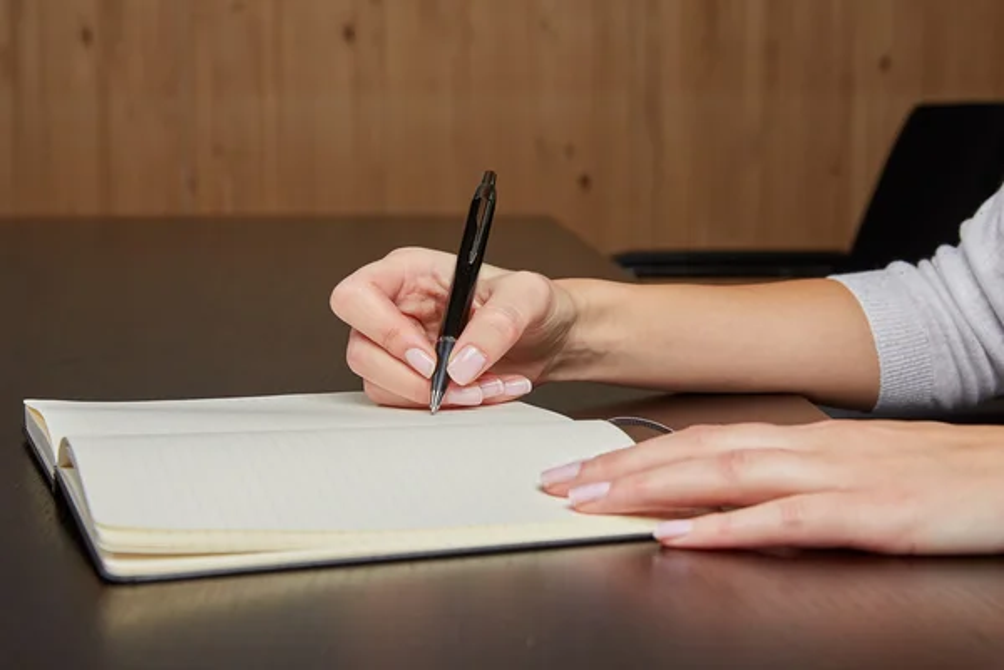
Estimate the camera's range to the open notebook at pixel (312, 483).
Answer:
1.08 m
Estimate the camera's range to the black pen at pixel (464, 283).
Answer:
1.31 m
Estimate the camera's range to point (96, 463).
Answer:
1.07 m
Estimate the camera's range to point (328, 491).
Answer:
1.07 m
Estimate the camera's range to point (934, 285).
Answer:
1.49 m
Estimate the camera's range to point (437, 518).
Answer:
1.06 m
